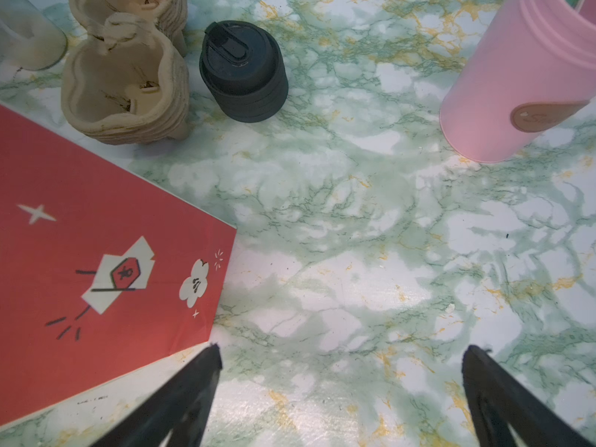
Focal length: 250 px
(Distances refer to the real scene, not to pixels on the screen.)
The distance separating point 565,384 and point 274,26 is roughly five hundred five millimetres.
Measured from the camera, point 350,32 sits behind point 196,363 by two hundred twenty-two millimetres.
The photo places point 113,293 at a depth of one hundred fifty-three millimetres.
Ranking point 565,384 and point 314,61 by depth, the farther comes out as point 314,61.
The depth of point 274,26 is three hundred thirty-six millimetres.
